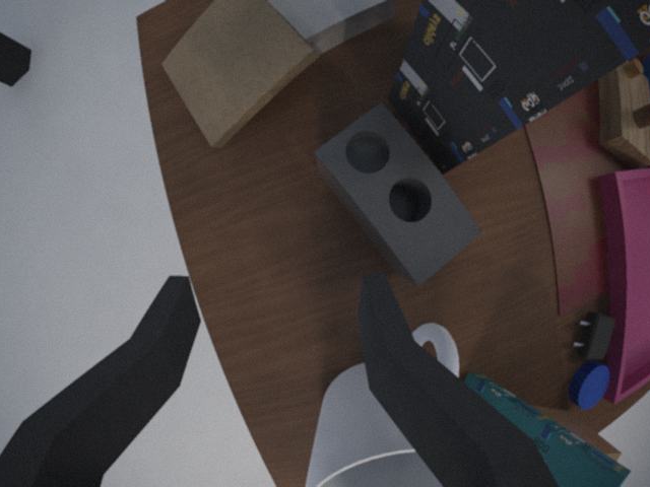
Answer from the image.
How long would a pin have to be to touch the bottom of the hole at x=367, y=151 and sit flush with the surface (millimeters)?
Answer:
approx. 10 mm
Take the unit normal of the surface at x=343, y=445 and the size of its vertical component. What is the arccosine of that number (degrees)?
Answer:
approx. 89°
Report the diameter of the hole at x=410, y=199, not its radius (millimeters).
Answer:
approx. 23 mm
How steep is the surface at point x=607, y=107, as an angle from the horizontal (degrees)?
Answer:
approx. 90°
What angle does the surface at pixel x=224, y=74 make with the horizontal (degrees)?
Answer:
approx. 22°
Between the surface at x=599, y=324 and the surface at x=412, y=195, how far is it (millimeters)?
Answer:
approx. 213 mm
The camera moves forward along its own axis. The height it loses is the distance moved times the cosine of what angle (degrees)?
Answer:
approx. 2°
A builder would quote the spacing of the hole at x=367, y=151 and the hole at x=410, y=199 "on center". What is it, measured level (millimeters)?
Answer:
approx. 33 mm
